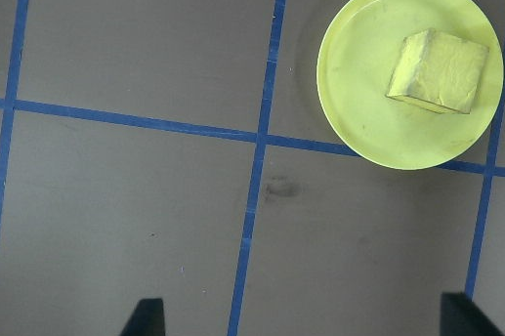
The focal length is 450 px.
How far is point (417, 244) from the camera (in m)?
0.466
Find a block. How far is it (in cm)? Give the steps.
Position in the image: (437, 73)
Edge pixels: (399, 59), (477, 84)
Size in the image = sqrt((477 - 399)^2 + (84 - 59)^2) = 82 px
Real size: about 7.4 cm
Distance from the camera = focal length * real size / size in the image = 450 * 7.4 / 82 = 40.6 cm
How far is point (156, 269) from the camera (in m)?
0.450
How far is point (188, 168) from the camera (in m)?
0.448
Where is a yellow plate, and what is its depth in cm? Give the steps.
Position in the image: (398, 135)
Edge pixels: (316, 73), (502, 73)
Size in the image = 502 - 316 = 186 px
Real size: about 18.5 cm
Distance from the camera = focal length * real size / size in the image = 450 * 18.5 / 186 = 44.8 cm
